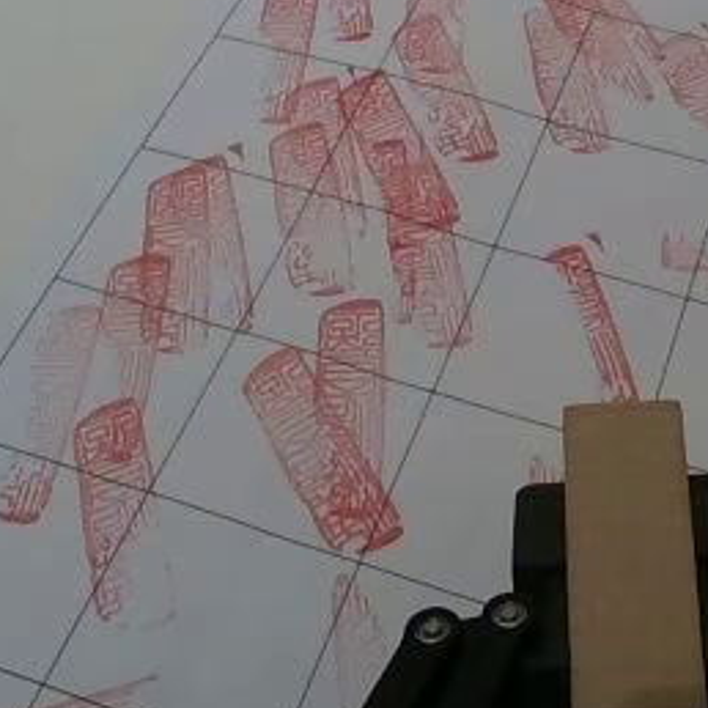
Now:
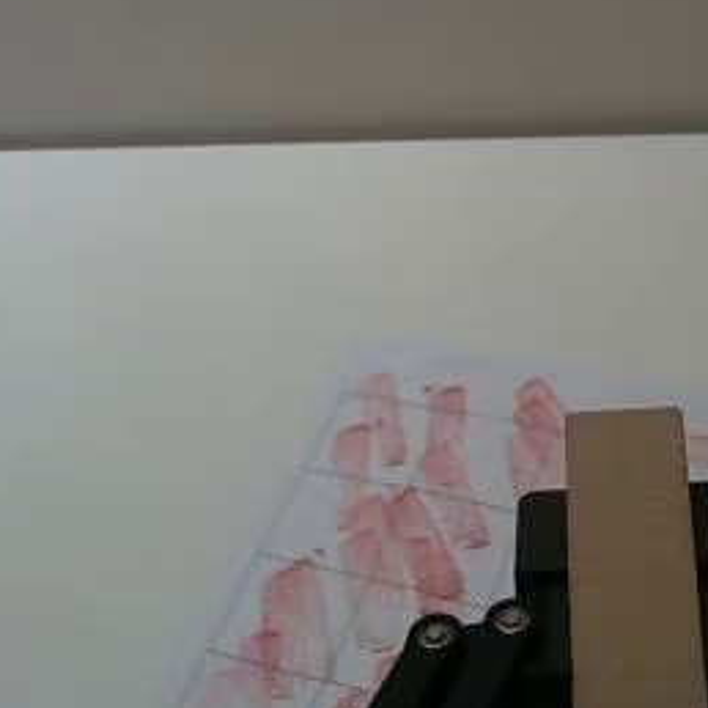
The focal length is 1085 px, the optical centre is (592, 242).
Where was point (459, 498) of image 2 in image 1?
[453, 89]
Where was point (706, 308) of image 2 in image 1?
out of view
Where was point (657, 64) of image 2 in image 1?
out of view
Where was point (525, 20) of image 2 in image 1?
out of view
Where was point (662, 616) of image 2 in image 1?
moved
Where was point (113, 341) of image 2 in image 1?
out of view
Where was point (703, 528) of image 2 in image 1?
on the gripper
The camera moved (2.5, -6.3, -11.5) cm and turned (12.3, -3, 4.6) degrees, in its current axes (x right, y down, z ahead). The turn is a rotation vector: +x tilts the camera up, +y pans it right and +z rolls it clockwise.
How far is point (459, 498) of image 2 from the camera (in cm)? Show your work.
In image 1: (453, 89)
Lens distortion: small
With the camera's turn undone = (453, 89) rotated by (-12.3, 3, -4.6) degrees = (509, 332)
Disparity in y = 332 - 498 = -166 px
Pixels from centre = 332 - 242 = 90 px
Depth = (focal length · move down - pixels from centre · move ahead) / disparity = (1085 · (-6.3) - 90 · (-11.5)) / (-166) = (-6835.5 - (-1035)) / (-166) = -5800.5 / (-166) = 34.9 cm
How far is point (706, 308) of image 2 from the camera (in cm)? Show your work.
In image 1: out of view, so can't triangulate
Depth by eye ≈ 39.2 cm
